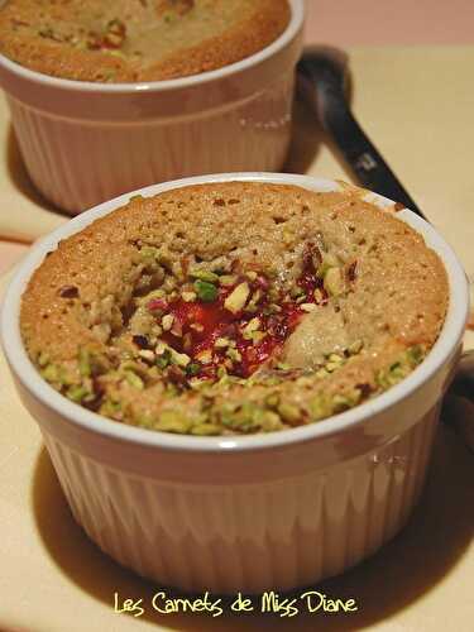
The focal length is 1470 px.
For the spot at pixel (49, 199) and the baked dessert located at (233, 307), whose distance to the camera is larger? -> The spot at pixel (49, 199) is farther.
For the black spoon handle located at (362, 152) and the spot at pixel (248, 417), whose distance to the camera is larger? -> The black spoon handle located at (362, 152) is farther.
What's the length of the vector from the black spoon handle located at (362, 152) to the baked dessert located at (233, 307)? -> ~11.5cm
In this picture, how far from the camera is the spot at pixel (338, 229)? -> 28.8cm or so.
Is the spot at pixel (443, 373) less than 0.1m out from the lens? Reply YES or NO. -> NO
